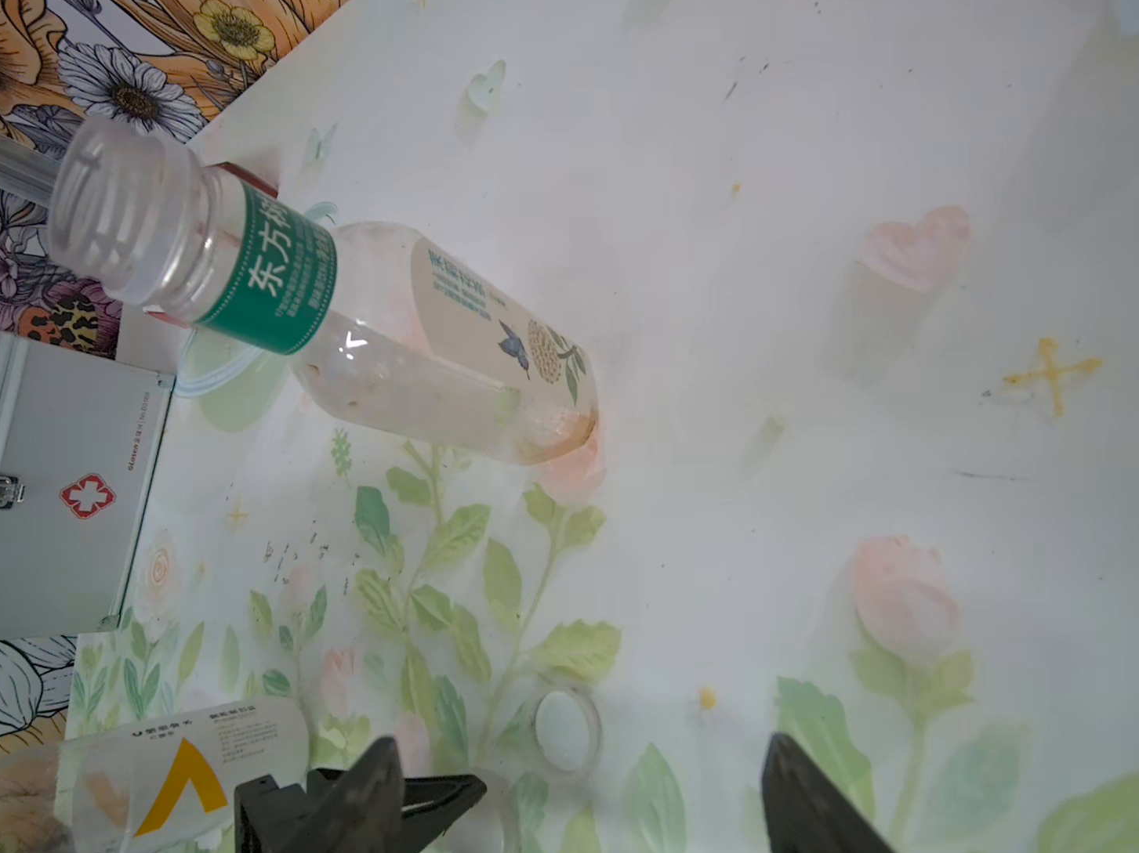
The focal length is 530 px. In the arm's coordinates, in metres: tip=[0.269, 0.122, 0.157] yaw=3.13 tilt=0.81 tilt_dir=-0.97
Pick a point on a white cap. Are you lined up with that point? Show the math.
White cap: at (126, 193)
Where the gripper would land if lowered vertically: (767, 642)
Gap right in the picture ~ -0.091 m
Gap up in the picture ~ 0.109 m
Picture right, in the arm's axes = (cos(yaw), sin(yaw)) = (cos(3.13), sin(3.13)) = (-1.000, 0.012)
Picture up, in the arm's axes = (-sin(yaw), cos(yaw)) = (-0.012, -1.000)
Move = gap right * picture right + gap up * picture up = -0.091 * (-1.000, 0.012) + 0.109 * (-0.012, -1.000) = (0.090, -0.110) m
Goal = tip + move = (0.269, 0.122) + (0.090, -0.110) = (0.359, 0.012) m
Distance to move = sqrt(0.090**2 + (-0.110)**2) = 0.142 m
Lined up (within 0.02 m)? 0.142 >= 0.02, so no
